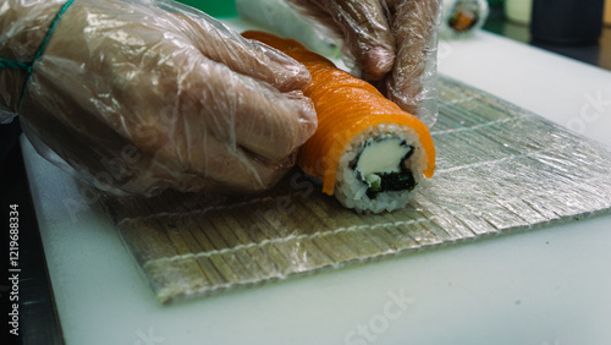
Input: What's the camera depth reading for the sushi roll near (358,136), in cm? Return JSON.
Output: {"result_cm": 46.1}
Input: If you measured straight from the spot at pixel (194,283) to the sushi roll near (358,136) with a ruler, what would you get, in cm? Return JSON.
Output: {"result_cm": 10.8}
Input: what is distance of the spot at pixel (405,173) to the camera
I need it in cm. Return JSON.
Output: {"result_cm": 47.4}
Input: Looking at this photo, what's the depth of the spot at pixel (113,53), in cm? Return JSON.
Output: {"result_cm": 42.5}
Input: Now find how far the spot at pixel (405,173) is from the spot at pixel (113,53). I need it in cm. Return JSON.
Output: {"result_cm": 15.4}
